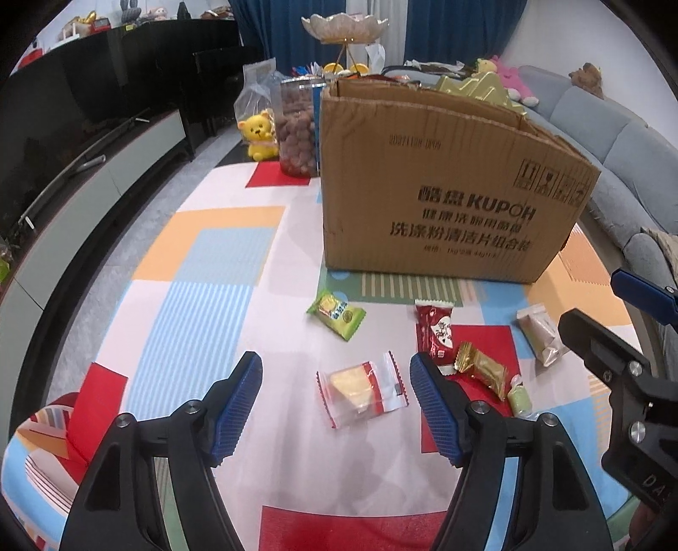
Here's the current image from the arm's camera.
Measure how far the beige packet at (540,335) and the green packet at (335,314) are from each other. Give it in inches. Format: JSON
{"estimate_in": 7.2}
What's the spatial distance between point (483,119) and point (395,463) (inches)? Format: JSON
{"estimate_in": 9.0}
Less than 2.8 inches between the lens and the beige packet at (540,335)? Format: JSON
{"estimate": false}
Figure out whether the patterned tablecloth at (211,276) or the yellow bear toy at (258,136) is nearer the camera. Format: JSON
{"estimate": "patterned tablecloth"}
Give me the range from the camera to the green packet at (335,314). Give it in inches. Format: JSON
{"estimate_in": 7.9}
How far away does the yellow cake at (362,390) sit from the point where this was shot (inches)? Format: JSON
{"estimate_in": 6.5}
What distance separates the open cardboard box at (445,191) from the camera (inches)? Format: JSON
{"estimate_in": 6.3}
